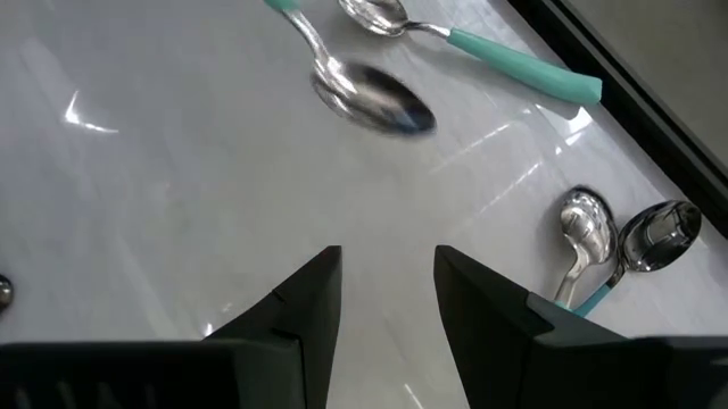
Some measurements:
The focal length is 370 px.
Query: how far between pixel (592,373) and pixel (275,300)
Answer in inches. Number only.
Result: 2.0
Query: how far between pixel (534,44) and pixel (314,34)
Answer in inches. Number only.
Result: 6.2
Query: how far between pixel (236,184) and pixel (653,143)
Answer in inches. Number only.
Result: 10.8
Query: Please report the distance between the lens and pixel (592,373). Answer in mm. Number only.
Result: 48
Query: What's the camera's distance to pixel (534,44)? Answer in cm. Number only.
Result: 26.7
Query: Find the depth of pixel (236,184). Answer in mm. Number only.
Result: 207
